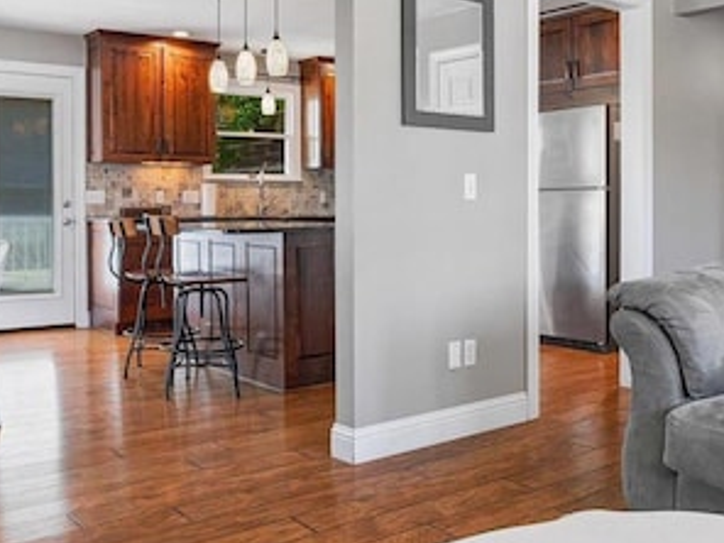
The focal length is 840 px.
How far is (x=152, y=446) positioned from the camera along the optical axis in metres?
3.51

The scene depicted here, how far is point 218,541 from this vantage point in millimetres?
2523

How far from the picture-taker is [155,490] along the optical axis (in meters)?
2.98

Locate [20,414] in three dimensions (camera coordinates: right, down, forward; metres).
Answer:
(-1.62, 0.68, 4.08)

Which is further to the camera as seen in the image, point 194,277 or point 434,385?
point 194,277

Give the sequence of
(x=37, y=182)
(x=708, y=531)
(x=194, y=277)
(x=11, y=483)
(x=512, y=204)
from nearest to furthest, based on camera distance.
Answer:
(x=708, y=531) → (x=11, y=483) → (x=512, y=204) → (x=194, y=277) → (x=37, y=182)

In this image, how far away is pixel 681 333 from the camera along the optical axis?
89.1 inches

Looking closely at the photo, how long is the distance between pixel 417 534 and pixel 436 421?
40.0 inches

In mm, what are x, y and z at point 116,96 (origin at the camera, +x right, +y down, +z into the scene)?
(-1954, -1398, 6651)

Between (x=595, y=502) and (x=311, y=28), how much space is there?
4.63 m

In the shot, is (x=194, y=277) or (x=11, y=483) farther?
(x=194, y=277)

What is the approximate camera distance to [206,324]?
542cm

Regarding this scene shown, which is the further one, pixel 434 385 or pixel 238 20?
pixel 238 20

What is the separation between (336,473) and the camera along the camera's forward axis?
317cm

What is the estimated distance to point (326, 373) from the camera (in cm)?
472

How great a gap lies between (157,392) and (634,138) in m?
2.85

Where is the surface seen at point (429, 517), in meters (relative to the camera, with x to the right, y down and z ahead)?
(0.21, 0.77, 2.70)

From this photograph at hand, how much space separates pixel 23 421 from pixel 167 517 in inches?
60.6

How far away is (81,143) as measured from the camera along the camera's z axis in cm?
683

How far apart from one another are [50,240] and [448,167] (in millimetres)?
4364

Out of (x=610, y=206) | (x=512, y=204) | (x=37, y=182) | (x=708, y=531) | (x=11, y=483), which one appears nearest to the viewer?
(x=708, y=531)

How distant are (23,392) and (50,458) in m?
1.32

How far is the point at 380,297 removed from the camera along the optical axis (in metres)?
3.35
